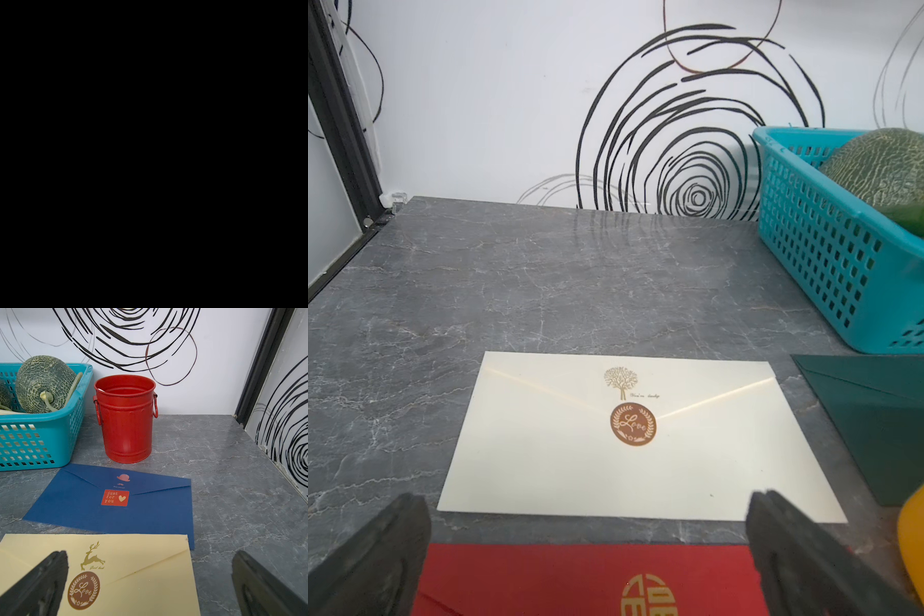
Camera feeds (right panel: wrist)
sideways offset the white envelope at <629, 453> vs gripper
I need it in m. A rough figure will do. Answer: Probably 0.03 meters to the right.
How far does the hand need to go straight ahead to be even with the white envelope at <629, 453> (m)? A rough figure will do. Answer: 0.09 meters.
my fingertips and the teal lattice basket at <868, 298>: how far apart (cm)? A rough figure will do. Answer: 27 centimeters in a straight line.
